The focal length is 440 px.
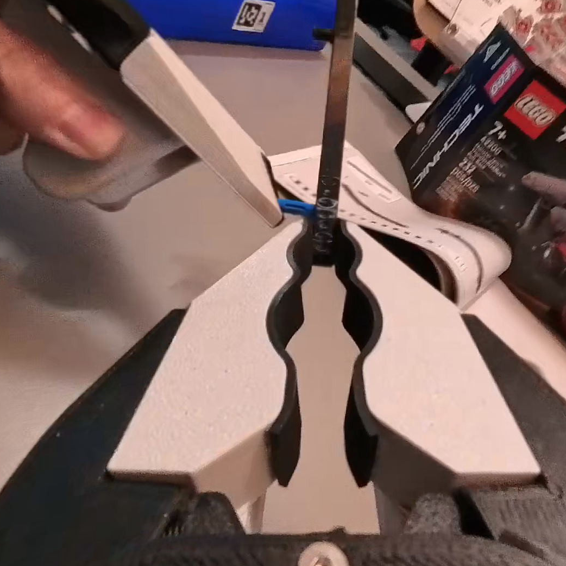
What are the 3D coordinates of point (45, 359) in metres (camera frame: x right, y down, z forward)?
(-0.087, 0.028, 0.174)

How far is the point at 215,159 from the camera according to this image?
13.5 centimetres

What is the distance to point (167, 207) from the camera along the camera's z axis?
24.8 cm

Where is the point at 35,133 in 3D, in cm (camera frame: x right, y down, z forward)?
(-6.9, -4.3, 12.9)

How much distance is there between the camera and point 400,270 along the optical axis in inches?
4.14

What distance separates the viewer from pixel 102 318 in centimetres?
19.3

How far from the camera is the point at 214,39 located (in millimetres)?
393

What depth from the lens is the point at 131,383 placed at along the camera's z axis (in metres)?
0.08

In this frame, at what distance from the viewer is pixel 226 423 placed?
7.2 centimetres

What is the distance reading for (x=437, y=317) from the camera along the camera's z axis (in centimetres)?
9.0

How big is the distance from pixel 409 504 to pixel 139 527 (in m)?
0.04

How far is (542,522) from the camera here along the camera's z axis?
5.6 centimetres

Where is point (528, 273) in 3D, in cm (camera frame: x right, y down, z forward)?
(20.4, -0.8, 34.2)
